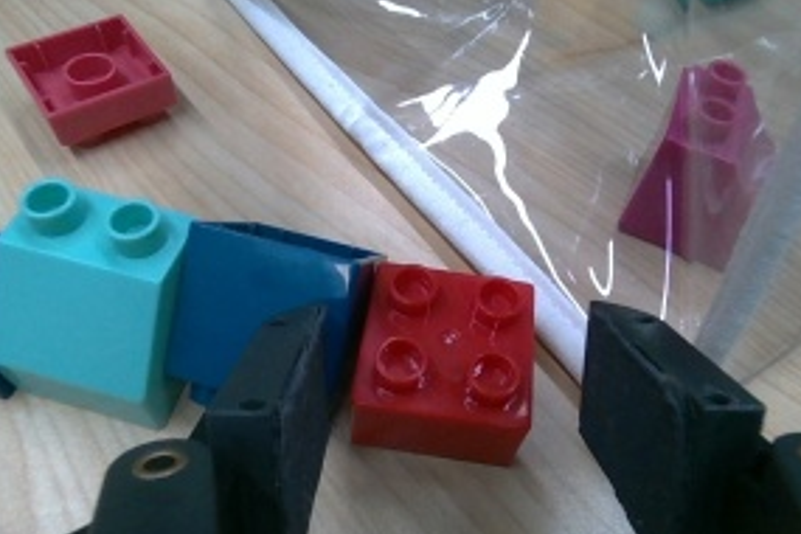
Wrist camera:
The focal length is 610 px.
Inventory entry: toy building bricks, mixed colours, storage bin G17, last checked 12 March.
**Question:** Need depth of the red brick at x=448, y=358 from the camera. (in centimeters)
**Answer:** 11 centimetres

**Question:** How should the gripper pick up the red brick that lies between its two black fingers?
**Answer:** Close the fingers gently on two opposite flat sides of the brick, then lift it straight up.

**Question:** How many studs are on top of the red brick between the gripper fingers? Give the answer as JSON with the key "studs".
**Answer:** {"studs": 4}

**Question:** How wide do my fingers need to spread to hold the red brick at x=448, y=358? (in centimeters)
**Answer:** 3 centimetres

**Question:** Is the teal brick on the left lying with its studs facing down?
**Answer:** No, its studs are facing up.

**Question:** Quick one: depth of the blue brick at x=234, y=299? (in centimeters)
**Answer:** 11 centimetres

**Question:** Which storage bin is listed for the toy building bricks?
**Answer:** The bricks are listed in storage bin G17.

